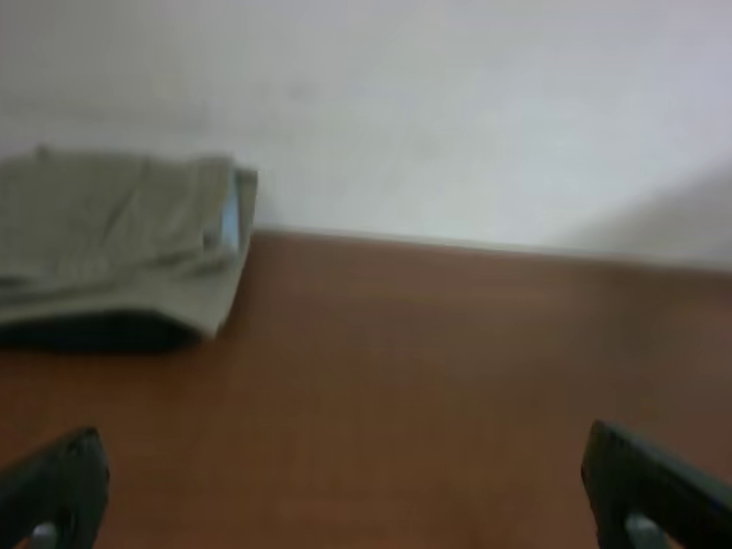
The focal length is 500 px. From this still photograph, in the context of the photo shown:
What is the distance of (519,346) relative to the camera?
0.457 metres

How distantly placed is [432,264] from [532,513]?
1.079 feet

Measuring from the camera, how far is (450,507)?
11.77 inches

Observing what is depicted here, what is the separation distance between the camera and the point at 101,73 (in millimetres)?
529

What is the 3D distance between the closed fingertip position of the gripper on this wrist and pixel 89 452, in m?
0.047

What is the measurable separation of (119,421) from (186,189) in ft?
0.834

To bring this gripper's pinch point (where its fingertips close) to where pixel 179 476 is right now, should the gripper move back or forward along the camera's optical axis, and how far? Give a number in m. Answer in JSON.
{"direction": "forward", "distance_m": 0.200}

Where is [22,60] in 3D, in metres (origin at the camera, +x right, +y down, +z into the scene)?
(-0.373, -0.233, 0.520)

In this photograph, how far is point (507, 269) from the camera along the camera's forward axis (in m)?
0.599

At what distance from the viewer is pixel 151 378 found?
0.367 metres

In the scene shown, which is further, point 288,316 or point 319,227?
point 319,227

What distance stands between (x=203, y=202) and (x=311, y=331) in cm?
17.2

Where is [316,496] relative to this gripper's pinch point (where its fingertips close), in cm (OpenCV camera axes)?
(-2.6, 9.9, 19.9)

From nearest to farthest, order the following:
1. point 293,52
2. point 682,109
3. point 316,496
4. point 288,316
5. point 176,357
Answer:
point 316,496, point 176,357, point 288,316, point 293,52, point 682,109

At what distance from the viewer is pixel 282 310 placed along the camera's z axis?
0.469m

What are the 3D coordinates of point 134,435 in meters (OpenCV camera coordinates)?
(-0.152, 0.106, 0.319)

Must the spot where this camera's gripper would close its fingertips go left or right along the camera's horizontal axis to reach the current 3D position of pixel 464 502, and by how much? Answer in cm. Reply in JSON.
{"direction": "right", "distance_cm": 6.4}

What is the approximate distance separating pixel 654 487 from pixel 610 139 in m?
0.600

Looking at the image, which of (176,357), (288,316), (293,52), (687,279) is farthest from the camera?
(687,279)

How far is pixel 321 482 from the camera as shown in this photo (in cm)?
30.3

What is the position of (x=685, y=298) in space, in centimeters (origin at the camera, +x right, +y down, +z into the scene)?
(37.1, 2.7, 58.4)

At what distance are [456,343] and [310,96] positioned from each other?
313mm

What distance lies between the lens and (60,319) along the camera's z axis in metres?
0.383

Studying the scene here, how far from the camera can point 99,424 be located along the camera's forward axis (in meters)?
0.323

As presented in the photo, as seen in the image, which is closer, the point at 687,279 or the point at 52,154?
the point at 52,154

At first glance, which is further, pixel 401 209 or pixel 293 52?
pixel 401 209

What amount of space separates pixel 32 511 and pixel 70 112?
1.958ft
